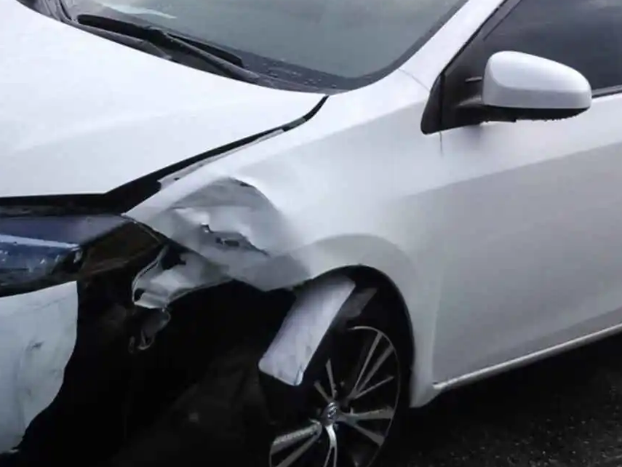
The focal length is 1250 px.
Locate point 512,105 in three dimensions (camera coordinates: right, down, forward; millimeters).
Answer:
(519, -331, 3251)

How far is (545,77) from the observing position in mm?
3250

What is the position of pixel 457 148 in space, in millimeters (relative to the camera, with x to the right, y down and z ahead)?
(389, -227, 3336)

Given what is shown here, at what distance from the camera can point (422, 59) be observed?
131 inches

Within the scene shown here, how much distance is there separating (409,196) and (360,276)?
0.79ft

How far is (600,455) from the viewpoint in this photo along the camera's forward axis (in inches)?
158

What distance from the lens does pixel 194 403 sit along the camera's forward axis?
115 inches

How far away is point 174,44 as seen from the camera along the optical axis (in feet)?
11.3

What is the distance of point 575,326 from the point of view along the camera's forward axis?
3932mm

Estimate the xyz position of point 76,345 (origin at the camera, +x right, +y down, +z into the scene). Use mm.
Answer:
(-502, 238, 2657)

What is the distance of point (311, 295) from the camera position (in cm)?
306

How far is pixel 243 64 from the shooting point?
3.35 metres

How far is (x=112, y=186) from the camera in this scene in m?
2.75
